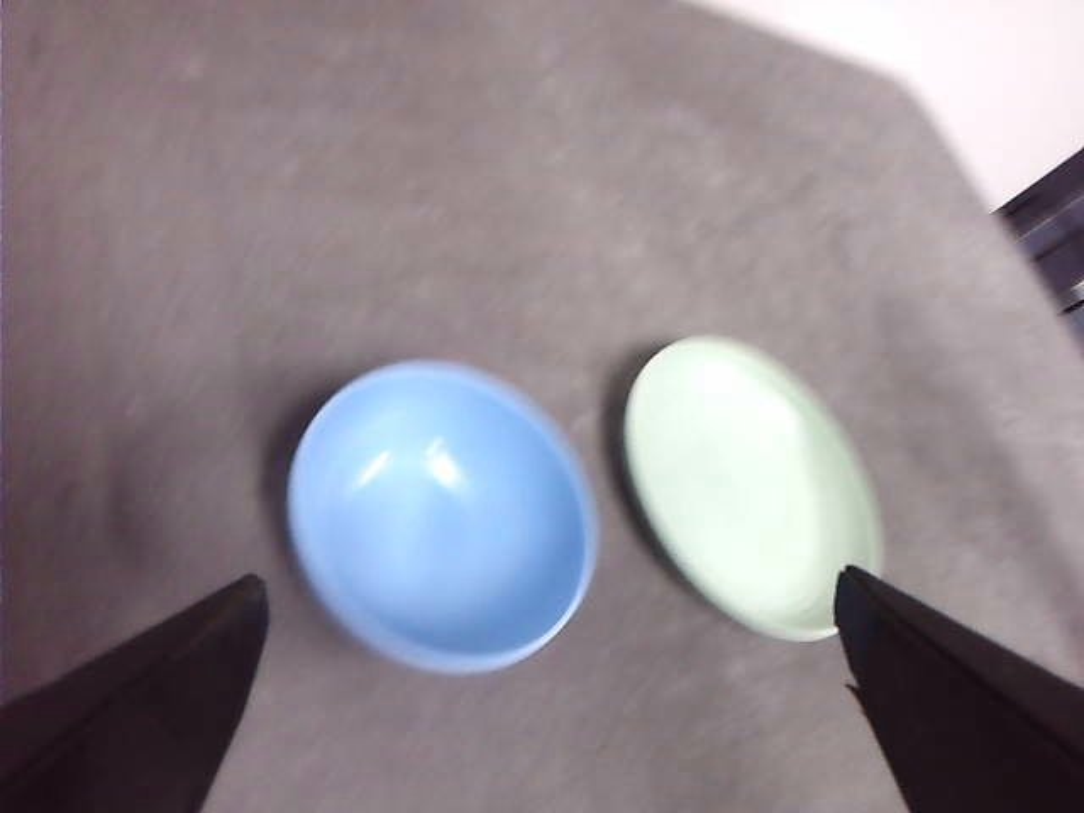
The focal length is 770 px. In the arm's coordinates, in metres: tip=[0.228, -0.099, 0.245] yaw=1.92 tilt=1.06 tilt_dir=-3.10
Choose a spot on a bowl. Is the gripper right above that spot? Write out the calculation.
Bowl: at (442, 514)
Going straight down, the gripper lands at: (267, 803)
Gap right in the picture ≈ 0.054 m
Gap up in the picture ≈ 0.128 m
Picture right, in the arm's axes = (cos(yaw), sin(yaw)) = (cos(1.92), sin(1.92)) = (-0.342, 0.940)
Picture up, in the arm's axes = (-sin(yaw), cos(yaw)) = (-0.940, -0.342)
Move = gap right * picture right + gap up * picture up = 0.054 * (-0.342, 0.940) + 0.128 * (-0.940, -0.342) = (-0.139, 0.007) m
Target = tip + move = (0.228, -0.099) + (-0.139, 0.007) = (0.089, -0.092) m
Distance to move = sqrt((-0.139)^2 + 0.007^2) = 0.139 m
Lined up (within 0.02 m)? 0.139 >= 0.02, so no
